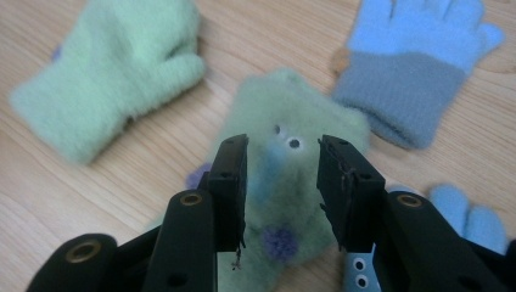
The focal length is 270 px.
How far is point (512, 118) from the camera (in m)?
0.156
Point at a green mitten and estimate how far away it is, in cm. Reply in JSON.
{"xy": [128, 63], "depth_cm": 14.1}
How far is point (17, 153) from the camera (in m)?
0.141
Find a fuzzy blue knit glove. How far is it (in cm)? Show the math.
Location: (420, 41)
Edges: (358, 18), (459, 88)
Size in pixels = √((459 - 358)² + (88 - 18)²) = 123 px
Physical size ≈ 7.5 cm
Distance = focal length × physical size / size in pixels = 270 × 7.5 / 123 = 16.5 cm
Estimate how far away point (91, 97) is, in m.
0.133
